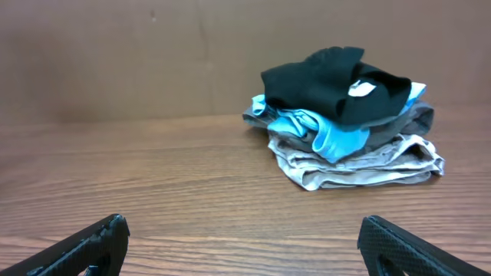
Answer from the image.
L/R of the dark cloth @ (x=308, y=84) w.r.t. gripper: right
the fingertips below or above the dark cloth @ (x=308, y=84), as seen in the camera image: below
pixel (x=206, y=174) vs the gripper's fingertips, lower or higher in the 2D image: higher
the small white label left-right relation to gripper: right
